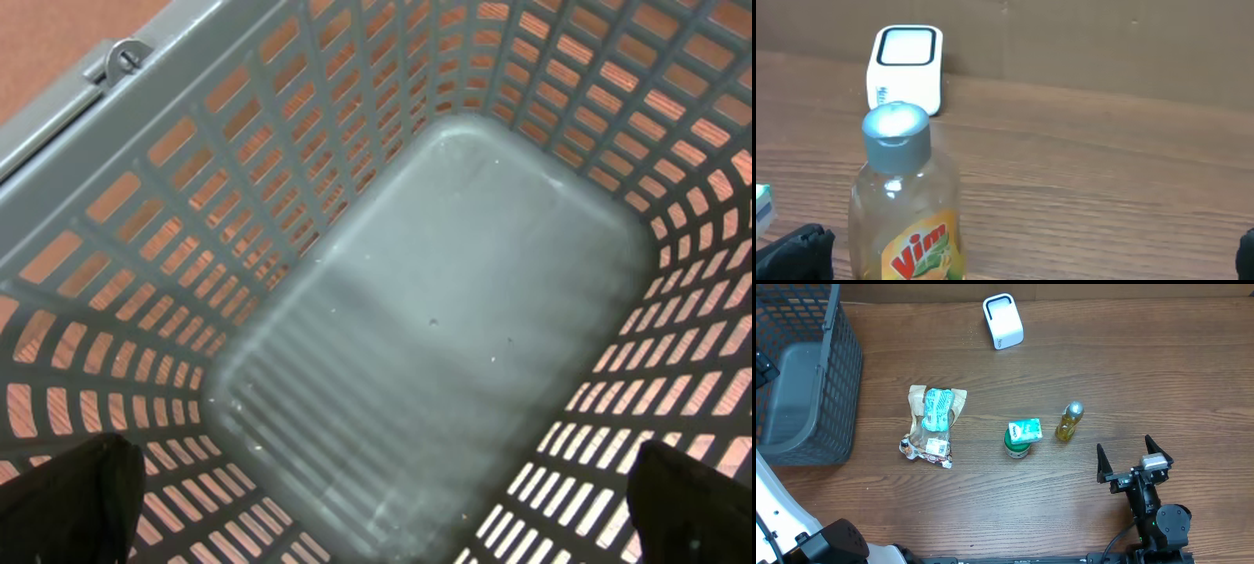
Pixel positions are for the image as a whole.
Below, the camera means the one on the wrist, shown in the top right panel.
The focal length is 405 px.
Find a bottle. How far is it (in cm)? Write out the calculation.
Location: (906, 219)
Endpoints: (848, 217), (958, 211)
Apparent span = sqrt((958 - 848)**2 + (217 - 211)**2) = 110 px
True span ~ 5.6 cm
Distance = focal length * true span / apparent span = 405 * 5.6 / 110 = 20.6 cm
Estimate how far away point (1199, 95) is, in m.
0.61
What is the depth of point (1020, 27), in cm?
61.6
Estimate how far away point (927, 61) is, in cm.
52.5
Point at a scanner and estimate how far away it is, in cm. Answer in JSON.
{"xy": [907, 66], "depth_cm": 51.2}
